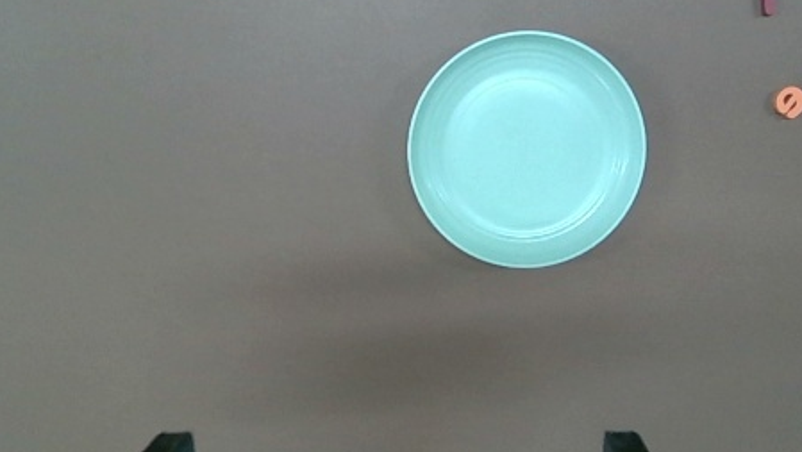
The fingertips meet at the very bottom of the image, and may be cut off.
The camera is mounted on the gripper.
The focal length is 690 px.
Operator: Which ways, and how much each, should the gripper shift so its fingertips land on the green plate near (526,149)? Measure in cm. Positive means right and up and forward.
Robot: [7.8, 5.5, 43.2]
